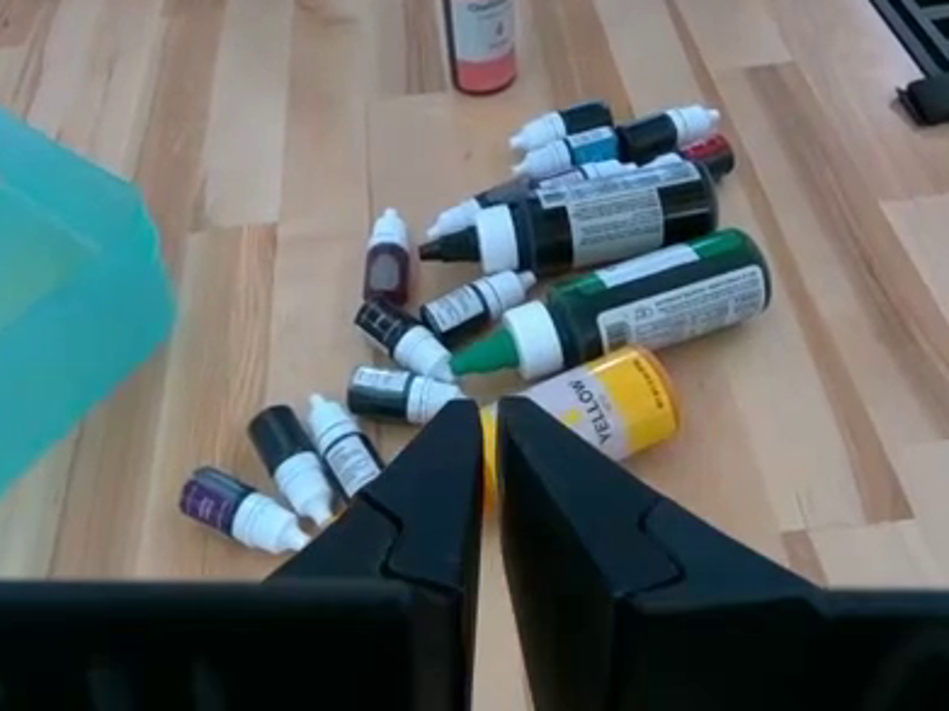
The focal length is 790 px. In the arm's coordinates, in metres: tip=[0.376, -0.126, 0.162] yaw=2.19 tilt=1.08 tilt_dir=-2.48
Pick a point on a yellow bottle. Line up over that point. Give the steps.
Yellow bottle: at (605, 399)
Going straight down, the gripper lands: below the picture
Error right in the picture ≈ 0.039 m
Error up in the picture ≈ 0.089 m
Picture right, in the arm's axes = (cos(yaw), sin(yaw)) = (cos(2.19), sin(2.19)) = (-0.580, 0.814)
Picture up, in the arm's axes = (-sin(yaw), cos(yaw)) = (-0.814, -0.580)
Move = error right × picture right + error up × picture up = 0.039 × (-0.580, 0.814) + 0.089 × (-0.814, -0.580) = (-0.095, -0.020) m
New position = tip + move = (0.376, -0.126) + (-0.095, -0.020) = (0.281, -0.146) m
Length of the move = √((-0.095)² + (-0.020)²) = 0.097 m
Lined up already (within 0.02 m)? 0.097 ≥ 0.02, so no
